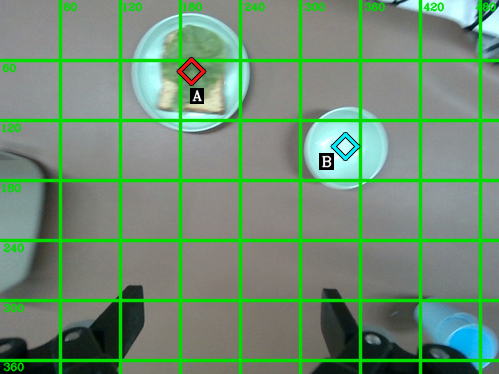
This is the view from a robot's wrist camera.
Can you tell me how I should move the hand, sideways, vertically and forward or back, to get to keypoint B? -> right by 179 mm, up by 107 mm, forward by 393 mm
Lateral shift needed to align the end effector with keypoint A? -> left by 92 mm
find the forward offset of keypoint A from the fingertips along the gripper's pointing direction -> around 362 mm
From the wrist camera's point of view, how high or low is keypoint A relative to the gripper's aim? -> up by 231 mm
